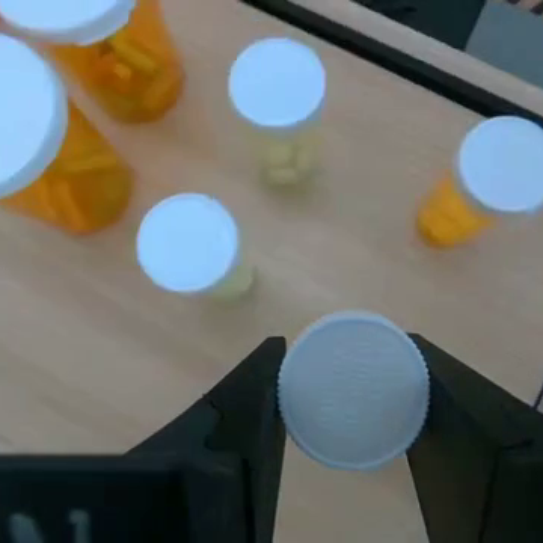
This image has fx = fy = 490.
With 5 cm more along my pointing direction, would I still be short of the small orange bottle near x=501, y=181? Nope
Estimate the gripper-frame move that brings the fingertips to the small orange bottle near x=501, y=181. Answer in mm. Right 42 mm / up 34 mm / forward 28 mm
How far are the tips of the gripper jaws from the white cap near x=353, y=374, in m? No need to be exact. 0.02 m
